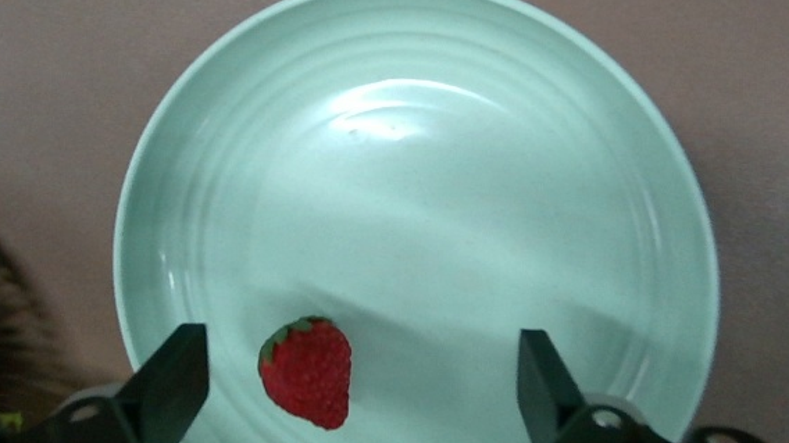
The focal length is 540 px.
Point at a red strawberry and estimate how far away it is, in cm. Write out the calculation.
Pixel: (304, 358)
Opposite edges: (301, 417), (307, 317)
Size in pixels = √((307 - 301)² + (417 - 317)²) = 100 px
Physical size ≈ 3.3 cm
Distance = focal length · physical size / size in pixels = 540 · 3.3 / 100 = 17.8 cm
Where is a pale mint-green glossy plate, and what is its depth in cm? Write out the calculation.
Pixel: (410, 160)
Opposite edges: (117, 230), (710, 230)
Size in pixels = 710 - 117 = 593 px
Physical size ≈ 19.2 cm
Distance = focal length · physical size / size in pixels = 540 · 19.2 / 593 = 17.5 cm
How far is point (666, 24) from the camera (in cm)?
18.0
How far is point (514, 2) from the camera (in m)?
0.164
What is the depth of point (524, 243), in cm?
18.7
